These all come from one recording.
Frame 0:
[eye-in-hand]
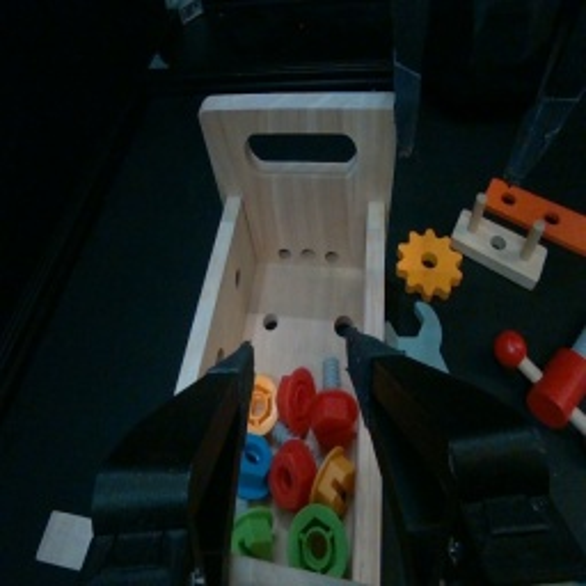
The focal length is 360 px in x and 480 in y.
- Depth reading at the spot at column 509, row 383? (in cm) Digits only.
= 26.2
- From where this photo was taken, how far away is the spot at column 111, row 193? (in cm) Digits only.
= 41.6
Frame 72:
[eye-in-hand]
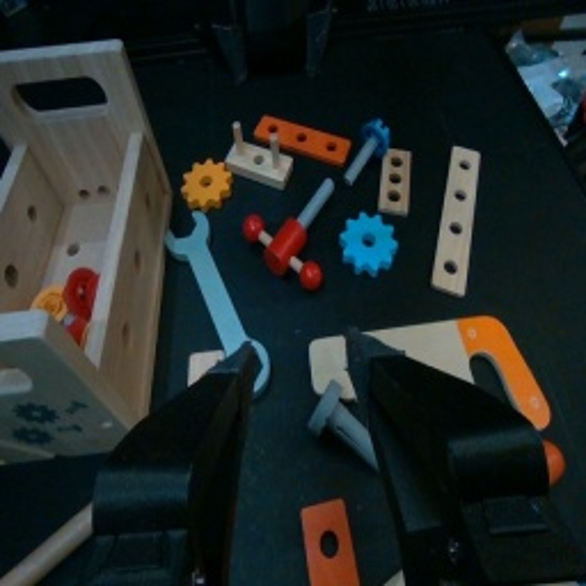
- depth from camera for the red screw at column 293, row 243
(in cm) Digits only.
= 32.8
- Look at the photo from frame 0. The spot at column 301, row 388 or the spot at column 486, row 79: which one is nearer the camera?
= spot at column 301, row 388
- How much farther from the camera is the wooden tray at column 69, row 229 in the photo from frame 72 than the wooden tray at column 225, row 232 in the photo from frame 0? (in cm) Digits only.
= 9.9
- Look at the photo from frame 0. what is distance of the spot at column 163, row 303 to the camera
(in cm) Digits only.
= 33.4
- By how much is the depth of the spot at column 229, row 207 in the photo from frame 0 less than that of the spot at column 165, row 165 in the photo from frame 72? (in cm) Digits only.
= 14.4
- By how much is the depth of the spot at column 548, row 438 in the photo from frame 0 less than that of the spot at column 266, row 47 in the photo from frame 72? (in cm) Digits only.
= 23.5
